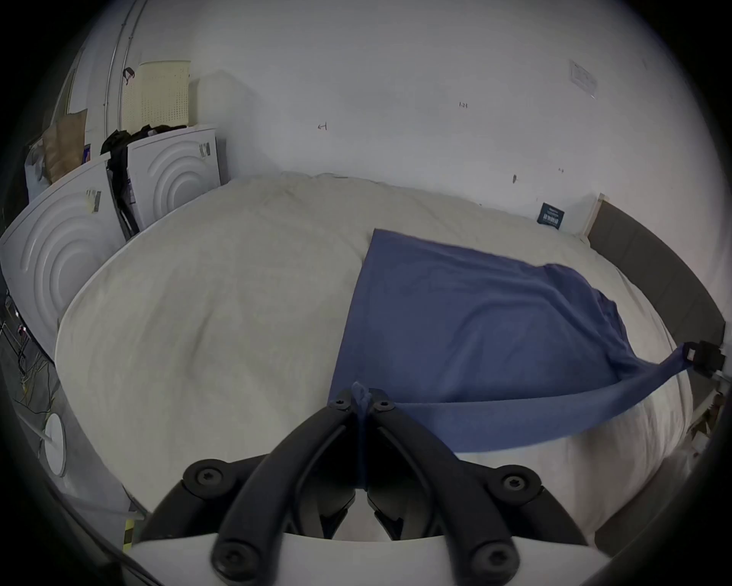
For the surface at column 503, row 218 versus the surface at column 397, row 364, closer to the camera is the surface at column 397, row 364.
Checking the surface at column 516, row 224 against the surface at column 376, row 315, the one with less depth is the surface at column 376, row 315.
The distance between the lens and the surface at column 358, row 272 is 336mm.
